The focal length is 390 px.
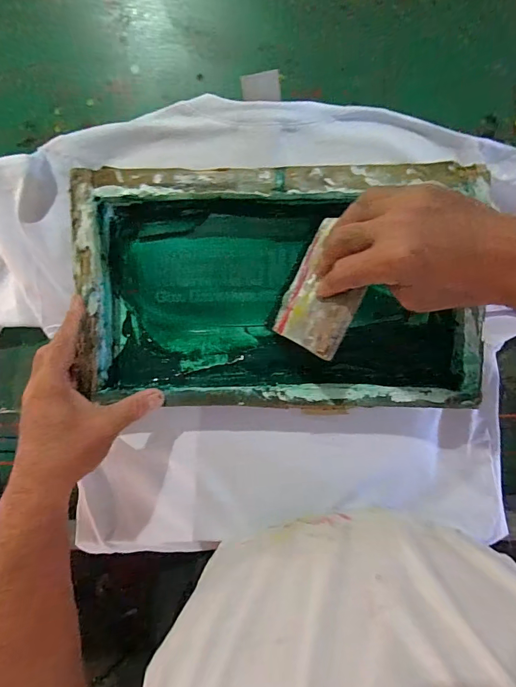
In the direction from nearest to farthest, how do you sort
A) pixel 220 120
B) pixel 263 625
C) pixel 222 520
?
pixel 263 625
pixel 220 120
pixel 222 520

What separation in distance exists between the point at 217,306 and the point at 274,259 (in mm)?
81

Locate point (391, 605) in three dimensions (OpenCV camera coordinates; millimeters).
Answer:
(91, 179, 266)

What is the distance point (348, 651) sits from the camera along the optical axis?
0.238 m

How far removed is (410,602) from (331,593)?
0.177 feet

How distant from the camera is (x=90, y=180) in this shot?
381mm

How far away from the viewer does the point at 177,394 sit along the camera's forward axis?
399 millimetres

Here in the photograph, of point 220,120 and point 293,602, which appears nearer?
point 293,602

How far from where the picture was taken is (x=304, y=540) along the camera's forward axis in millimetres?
356

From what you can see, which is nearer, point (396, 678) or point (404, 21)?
point (396, 678)

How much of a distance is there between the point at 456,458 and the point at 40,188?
549 mm

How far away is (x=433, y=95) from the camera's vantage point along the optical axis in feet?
1.431

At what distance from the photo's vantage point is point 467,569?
290 mm

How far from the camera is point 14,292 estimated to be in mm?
431

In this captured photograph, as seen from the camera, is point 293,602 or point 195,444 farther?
point 195,444

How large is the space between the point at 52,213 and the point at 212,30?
0.864ft

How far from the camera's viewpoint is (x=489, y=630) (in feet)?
0.770

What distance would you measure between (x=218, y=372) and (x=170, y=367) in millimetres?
53

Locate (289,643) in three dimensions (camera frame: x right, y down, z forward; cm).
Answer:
(2.0, 19.7, 25.6)

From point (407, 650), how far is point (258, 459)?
0.807ft

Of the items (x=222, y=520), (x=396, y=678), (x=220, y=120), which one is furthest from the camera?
(x=222, y=520)

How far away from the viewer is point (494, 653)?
0.721ft

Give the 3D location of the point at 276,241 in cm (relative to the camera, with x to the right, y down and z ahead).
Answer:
(2.1, -11.1, 42.3)
